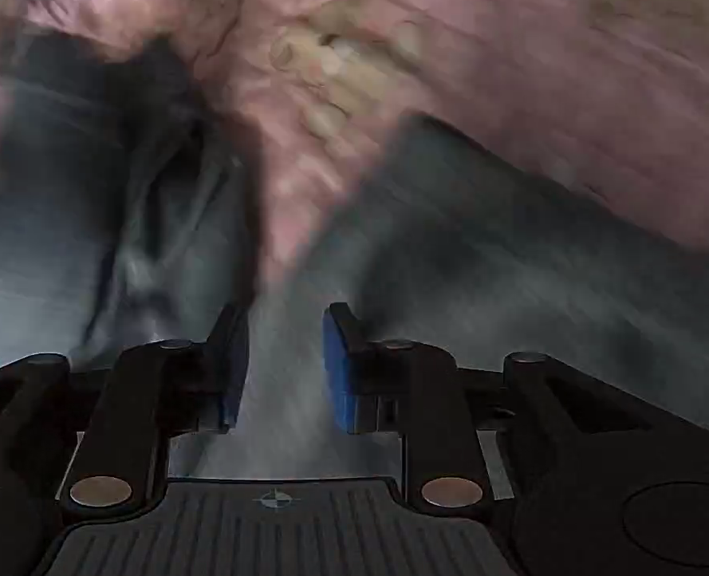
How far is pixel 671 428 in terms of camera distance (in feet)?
0.235

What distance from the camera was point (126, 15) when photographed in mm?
260

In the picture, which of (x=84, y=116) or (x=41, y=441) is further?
(x=84, y=116)

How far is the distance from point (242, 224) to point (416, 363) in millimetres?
127

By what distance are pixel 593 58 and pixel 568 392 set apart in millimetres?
127

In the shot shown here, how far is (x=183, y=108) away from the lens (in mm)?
227

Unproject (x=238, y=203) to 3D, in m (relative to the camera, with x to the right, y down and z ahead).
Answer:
(-0.041, -0.030, 0.207)

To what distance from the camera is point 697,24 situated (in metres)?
0.158

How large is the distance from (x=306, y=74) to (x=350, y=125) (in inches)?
1.22

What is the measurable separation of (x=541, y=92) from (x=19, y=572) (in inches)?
7.05

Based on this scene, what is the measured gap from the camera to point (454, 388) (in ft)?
0.281

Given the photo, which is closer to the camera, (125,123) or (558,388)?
(558,388)

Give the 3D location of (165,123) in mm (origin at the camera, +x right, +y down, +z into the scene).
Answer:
(-77, -66, 228)

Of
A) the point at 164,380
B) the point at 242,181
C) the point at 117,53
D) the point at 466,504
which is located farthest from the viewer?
the point at 117,53

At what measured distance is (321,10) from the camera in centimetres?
21.5

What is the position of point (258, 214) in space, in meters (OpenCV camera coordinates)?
(-0.033, -0.025, 0.203)

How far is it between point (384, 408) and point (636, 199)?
10.5cm

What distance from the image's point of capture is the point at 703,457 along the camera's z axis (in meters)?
0.065

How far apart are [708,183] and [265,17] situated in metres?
0.180

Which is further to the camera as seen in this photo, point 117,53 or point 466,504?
point 117,53

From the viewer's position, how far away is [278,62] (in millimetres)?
215

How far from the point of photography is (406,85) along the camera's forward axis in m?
0.192

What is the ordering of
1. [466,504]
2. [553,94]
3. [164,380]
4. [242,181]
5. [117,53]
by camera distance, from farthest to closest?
[117,53] > [242,181] > [553,94] > [164,380] > [466,504]
